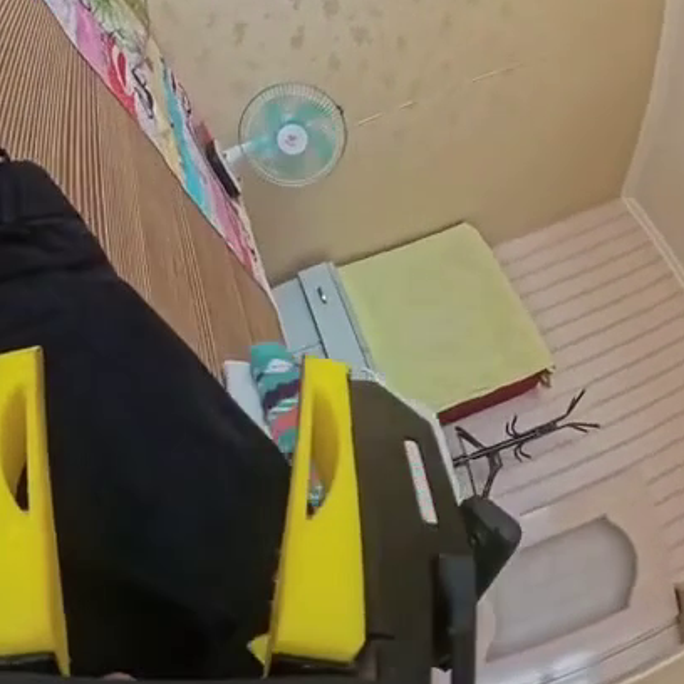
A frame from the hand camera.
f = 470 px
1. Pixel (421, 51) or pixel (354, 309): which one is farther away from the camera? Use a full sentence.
From the camera's viewpoint, the farther of pixel (421, 51) and pixel (354, 309) is pixel (354, 309).
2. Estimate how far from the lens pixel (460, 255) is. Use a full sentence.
The distance between the lens and pixel (460, 255) is 9.8 feet.
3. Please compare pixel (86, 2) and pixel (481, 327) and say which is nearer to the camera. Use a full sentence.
Of pixel (86, 2) and pixel (481, 327), the shallower in depth is pixel (86, 2).
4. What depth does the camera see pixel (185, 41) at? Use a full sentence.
Relative to the camera, pixel (185, 41) sits at a depth of 4.9 feet.
